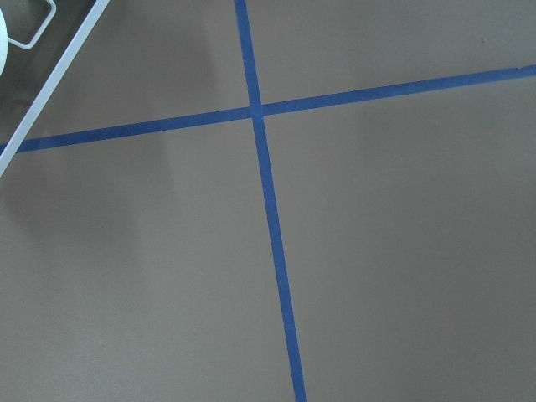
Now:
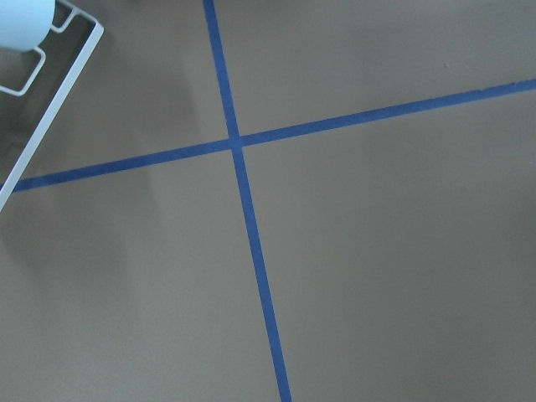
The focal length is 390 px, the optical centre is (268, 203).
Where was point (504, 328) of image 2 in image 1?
[525, 318]
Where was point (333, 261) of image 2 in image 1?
[353, 241]
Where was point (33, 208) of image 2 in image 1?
[38, 171]
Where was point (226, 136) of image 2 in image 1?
[247, 104]
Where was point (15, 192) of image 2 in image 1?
[19, 152]
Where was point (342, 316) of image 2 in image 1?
[359, 299]
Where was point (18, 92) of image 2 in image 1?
[26, 45]
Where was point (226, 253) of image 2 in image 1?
[242, 227]
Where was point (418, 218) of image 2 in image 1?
[444, 200]
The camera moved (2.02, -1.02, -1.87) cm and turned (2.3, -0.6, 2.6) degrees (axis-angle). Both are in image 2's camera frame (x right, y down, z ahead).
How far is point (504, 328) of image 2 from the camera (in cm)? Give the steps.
Match in image 1: (525, 318)
Lens distortion: small
Corrected for the turn = (525, 318) rotated by (-2.3, 0.6, -2.6) degrees = (540, 324)
Parallax in x = 540 − 504 = 36 px
Pixels from centre = 540 − 268 = 272 px
Depth = (focal length × move right − pixels from centre × move ahead) ÷ parallax = (390 × 2.02 − 272 × (-1.87)) ÷ 36 = (787.8 − (-508.64)) ÷ 36 = 1296.44 ÷ 36 = 36.0 cm
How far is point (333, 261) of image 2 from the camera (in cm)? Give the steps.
Match in image 1: (353, 241)
Lens distortion: small
Corrected for the turn = (353, 241) rotated by (-2.3, 0.6, -2.6) degrees = (360, 253)
Parallax in x = 360 − 333 = 27 px
Pixels from centre = 360 − 268 = 92 px
Depth = (focal length × move right − pixels from centre × move ahead) ÷ parallax = (390 × 2.02 − 92 × (-1.87)) ÷ 27 = (787.8 − (-172.04)) ÷ 27 = 959.84 ÷ 27 = 35.5 cm
